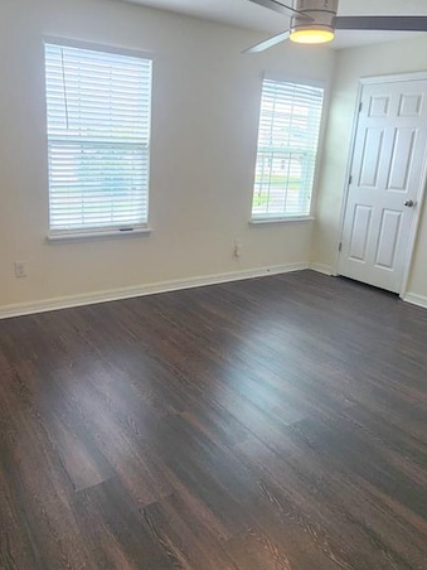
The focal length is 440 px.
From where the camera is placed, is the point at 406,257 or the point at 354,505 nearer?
the point at 354,505

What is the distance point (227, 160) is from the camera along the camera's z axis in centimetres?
427

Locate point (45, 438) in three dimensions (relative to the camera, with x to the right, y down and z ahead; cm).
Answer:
(-82, 73, 215)

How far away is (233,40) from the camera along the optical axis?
12.9 ft

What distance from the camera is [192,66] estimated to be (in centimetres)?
376

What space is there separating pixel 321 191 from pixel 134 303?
8.76 ft

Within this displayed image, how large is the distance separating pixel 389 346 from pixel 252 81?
2730mm

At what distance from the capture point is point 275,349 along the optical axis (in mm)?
3247

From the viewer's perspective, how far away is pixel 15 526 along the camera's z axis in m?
1.68

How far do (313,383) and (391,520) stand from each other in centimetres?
101

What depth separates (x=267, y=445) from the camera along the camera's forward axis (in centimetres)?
226

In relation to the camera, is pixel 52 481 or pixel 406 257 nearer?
pixel 52 481

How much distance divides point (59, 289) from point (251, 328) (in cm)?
163

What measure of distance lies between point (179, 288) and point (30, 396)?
82.3 inches

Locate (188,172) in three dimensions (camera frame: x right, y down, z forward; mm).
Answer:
(-248, -1082, 4043)

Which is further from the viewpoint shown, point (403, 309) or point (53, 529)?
point (403, 309)

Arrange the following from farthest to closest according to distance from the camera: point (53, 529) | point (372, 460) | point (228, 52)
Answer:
1. point (228, 52)
2. point (372, 460)
3. point (53, 529)

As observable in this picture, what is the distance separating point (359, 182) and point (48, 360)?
11.9 feet

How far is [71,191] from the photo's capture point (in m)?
3.45

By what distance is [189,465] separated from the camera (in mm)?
2070

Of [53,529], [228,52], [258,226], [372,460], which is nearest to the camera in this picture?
[53,529]

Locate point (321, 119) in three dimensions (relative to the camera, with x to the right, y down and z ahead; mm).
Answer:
(1209, -1893, 4881)

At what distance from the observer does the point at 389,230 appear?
4520 mm
